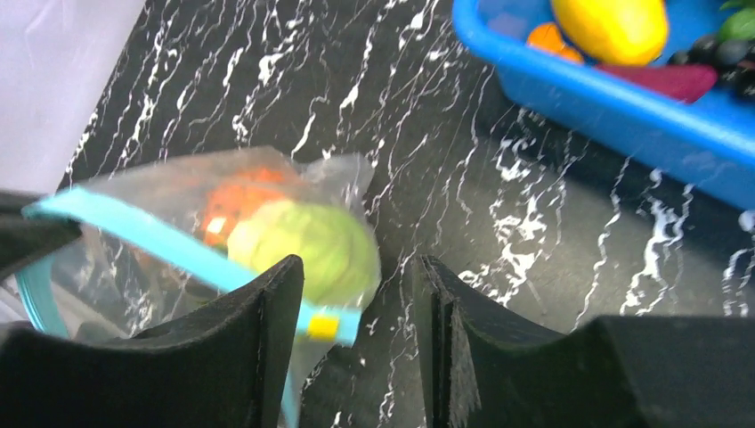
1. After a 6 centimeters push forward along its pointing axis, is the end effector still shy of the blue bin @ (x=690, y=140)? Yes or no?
yes
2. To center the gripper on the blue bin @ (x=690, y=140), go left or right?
right
